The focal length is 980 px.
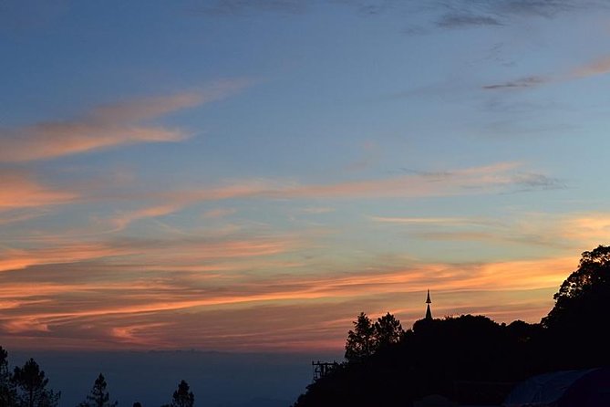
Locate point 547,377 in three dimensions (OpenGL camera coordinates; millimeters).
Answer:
(9879, -7075, -39938)

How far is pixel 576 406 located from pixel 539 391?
3.27m

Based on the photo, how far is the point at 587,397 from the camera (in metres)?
35.6

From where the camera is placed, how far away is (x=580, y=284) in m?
78.7

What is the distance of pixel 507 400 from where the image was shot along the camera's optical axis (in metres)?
43.2

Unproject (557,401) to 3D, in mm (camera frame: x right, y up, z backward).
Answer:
(9321, -7285, -36188)

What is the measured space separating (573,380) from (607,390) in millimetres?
1280

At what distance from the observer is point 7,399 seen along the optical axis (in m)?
53.4

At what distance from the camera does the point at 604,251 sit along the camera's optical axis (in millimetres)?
79375

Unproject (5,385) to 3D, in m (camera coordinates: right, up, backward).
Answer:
(-22.72, -13.77, -74.25)

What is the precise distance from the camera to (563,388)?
120 feet

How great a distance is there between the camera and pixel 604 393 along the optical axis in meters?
35.5

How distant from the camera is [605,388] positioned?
117 feet

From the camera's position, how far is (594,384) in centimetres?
3566

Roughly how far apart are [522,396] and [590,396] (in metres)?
5.38

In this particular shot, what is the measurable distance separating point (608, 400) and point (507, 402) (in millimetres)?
7955

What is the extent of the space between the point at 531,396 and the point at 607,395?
453cm
